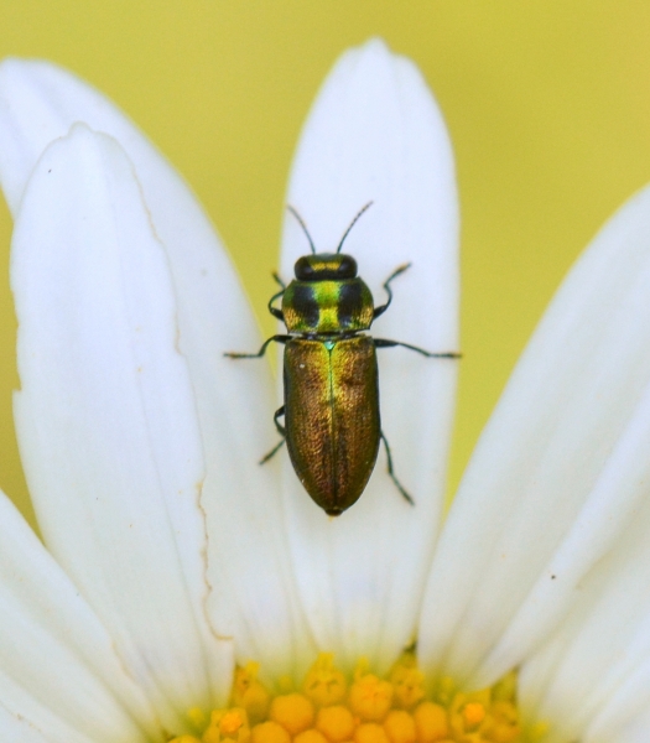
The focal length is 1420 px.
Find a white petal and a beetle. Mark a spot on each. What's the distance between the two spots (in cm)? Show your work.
White petal: at (416, 391), depth: about 3.4 cm
Beetle: at (331, 375), depth: about 3.4 cm
Offset across the image: about 0.2 cm
Depth offset = 3.4 - 3.4 = 0.0 cm
Straight-line distance = sqrt(offset across the image^2 + depth offset^2) = sqrt(0.2^2 + 0.0^2) = 0.2 cm
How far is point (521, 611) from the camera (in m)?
0.034
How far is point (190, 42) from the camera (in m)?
0.045
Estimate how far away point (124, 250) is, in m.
0.030
